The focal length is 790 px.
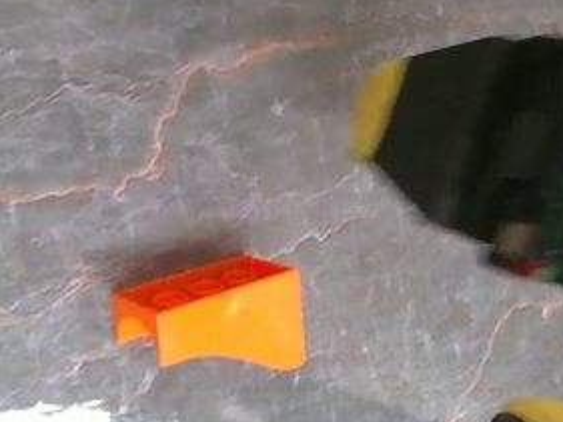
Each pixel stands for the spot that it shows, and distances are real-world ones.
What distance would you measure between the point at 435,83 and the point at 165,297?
0.388 ft

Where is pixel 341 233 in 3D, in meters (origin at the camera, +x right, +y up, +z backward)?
(0.026, -0.009, -0.363)

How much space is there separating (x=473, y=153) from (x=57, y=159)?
134 mm

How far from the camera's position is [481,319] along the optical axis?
44.1cm

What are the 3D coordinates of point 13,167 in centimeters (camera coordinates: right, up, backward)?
(-8.9, 1.4, -25.4)

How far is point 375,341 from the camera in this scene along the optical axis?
0.387 m

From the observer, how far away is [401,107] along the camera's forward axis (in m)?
0.261

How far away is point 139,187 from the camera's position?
11.34 inches

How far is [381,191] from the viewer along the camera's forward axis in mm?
377

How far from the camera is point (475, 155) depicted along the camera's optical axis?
24.2 centimetres

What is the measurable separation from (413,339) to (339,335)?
2.06 inches

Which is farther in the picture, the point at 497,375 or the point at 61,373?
the point at 497,375

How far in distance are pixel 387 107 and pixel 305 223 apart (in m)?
0.094

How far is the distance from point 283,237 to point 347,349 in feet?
0.224

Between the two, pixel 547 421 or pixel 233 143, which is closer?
pixel 547 421

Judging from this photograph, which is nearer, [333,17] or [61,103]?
[61,103]

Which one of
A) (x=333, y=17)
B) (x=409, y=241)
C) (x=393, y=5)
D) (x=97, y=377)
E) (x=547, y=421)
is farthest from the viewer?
(x=409, y=241)

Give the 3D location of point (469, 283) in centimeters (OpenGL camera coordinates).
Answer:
(9.5, -3.6, -43.1)

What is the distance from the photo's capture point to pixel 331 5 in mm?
342

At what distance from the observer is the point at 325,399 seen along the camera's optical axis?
369mm

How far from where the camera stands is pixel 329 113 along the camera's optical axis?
349mm

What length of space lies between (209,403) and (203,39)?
145 mm

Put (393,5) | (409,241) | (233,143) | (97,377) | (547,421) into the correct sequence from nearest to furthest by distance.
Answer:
(547,421)
(97,377)
(233,143)
(393,5)
(409,241)
